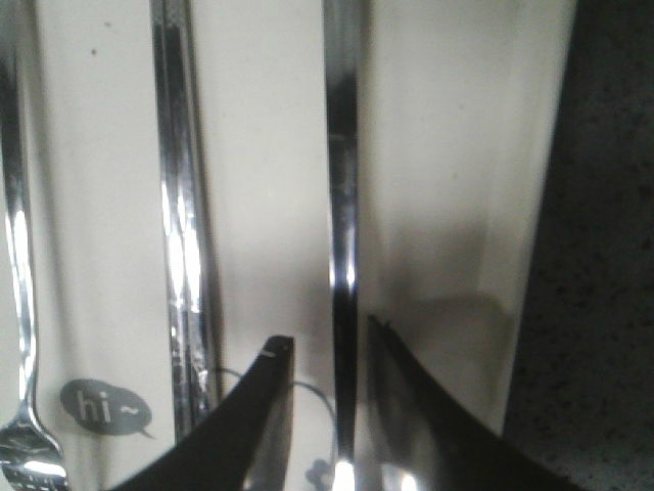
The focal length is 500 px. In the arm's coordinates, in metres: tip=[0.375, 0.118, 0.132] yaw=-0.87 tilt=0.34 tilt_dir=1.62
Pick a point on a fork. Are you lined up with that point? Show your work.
Fork: pixel (31, 452)
Going straight down, the gripper lands at: (350, 349)
Error right in the picture ≈ -0.098 m
Error up in the picture ≈ -0.037 m
Picture right, in the arm's axes = (cos(yaw), sin(yaw)) = (cos(-0.87), sin(-0.87)) = (0.645, -0.764)
Picture up, in the arm's axes = (-sin(yaw), cos(yaw)) = (0.764, 0.645)
Move = error right × picture right + error up × picture up = -0.098 × (0.645, -0.764) + (-0.037) × (0.764, 0.645) = (-0.091, 0.051) m
Goal = tip + move = (0.375, 0.118) + (-0.091, 0.051) = (0.284, 0.169) m
Length of the move = √((-0.091)² + 0.051²) = 0.104 m
Lined up (within 0.02 m)? 0.104 ≥ 0.02, so no
